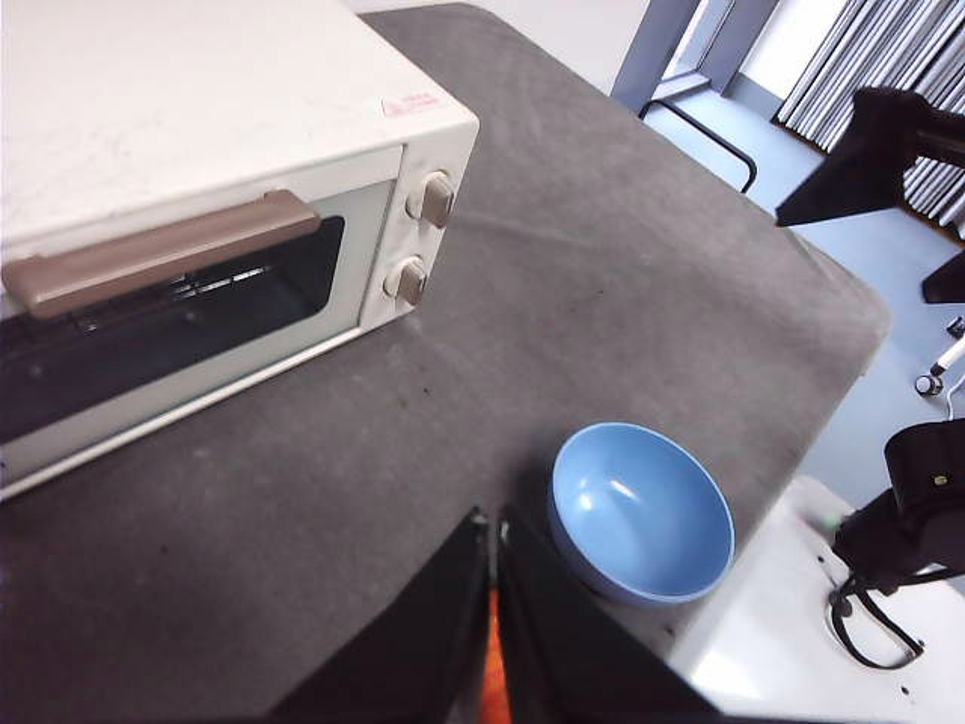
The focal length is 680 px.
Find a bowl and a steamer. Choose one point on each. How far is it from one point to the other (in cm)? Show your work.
Bowl: pixel (643, 515), depth ≈ 52.3 cm
Steamer: pixel (196, 136), depth ≈ 33.5 cm
Gap in the image plane ≈ 34.4 cm
Depth gap = 52.3 - 33.5 = 18.8 cm
Distance = √(gap in the image plane² + depth gap²) = √(34.4² + 18.8²) = 39.2 cm
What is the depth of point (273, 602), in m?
0.405
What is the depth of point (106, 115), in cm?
32.5
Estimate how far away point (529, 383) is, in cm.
59.3
